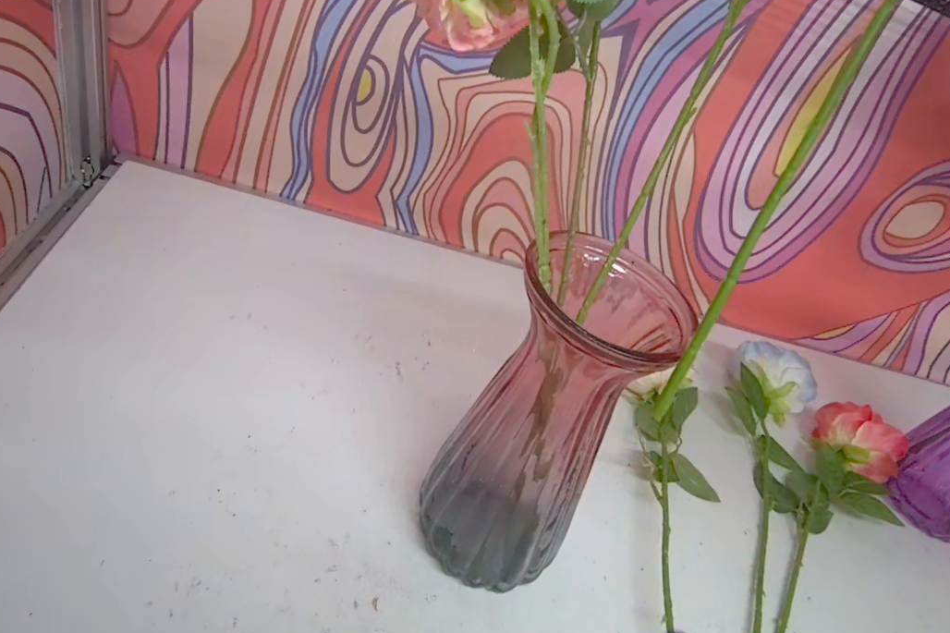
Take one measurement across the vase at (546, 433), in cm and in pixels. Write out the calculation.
True span: about 22.1 cm
Edge pixels: (476, 586), (629, 252)
Span in the image = sqrt((629 - 476)^2 + (586 - 252)^2) = 367 px
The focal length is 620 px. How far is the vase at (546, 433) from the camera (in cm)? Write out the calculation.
Depth = focal length * true span / span in the image = 620 * 22.1 / 367 = 37.3 cm
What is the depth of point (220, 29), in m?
0.621
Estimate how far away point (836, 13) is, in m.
0.623
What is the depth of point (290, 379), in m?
0.504
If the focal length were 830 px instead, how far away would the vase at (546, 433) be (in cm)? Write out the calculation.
Depth = focal length * true span / span in the image = 830 * 22.1 / 367 = 50.0 cm
